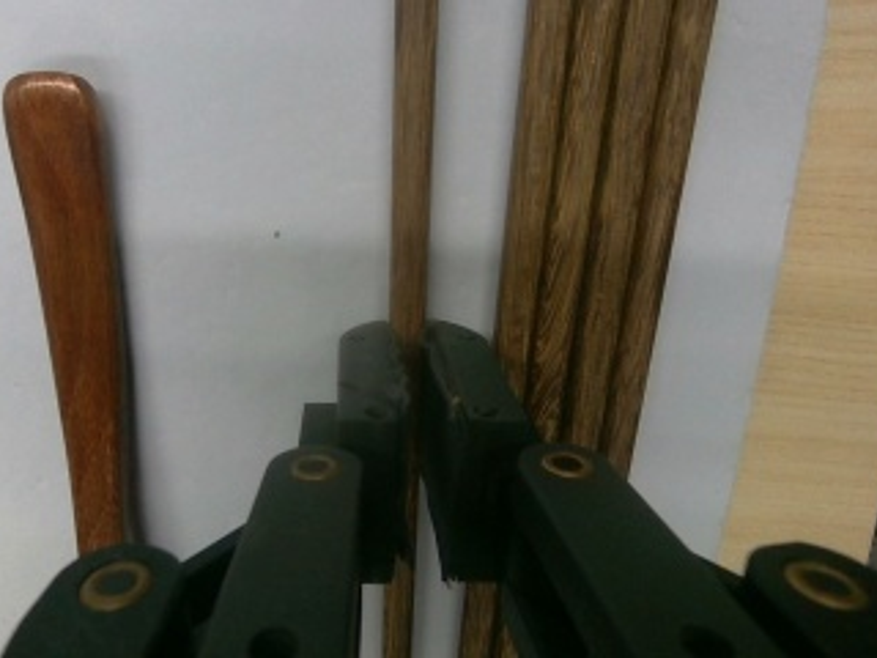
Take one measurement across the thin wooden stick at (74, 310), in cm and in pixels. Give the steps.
Real size ≈ 1.3 cm
Endpoints: (46, 315), (119, 303)
Size in pixels = √((119 - 46)² + (315 - 303)²) = 74 px
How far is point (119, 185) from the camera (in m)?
0.105
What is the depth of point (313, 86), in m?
0.100
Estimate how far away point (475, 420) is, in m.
0.073
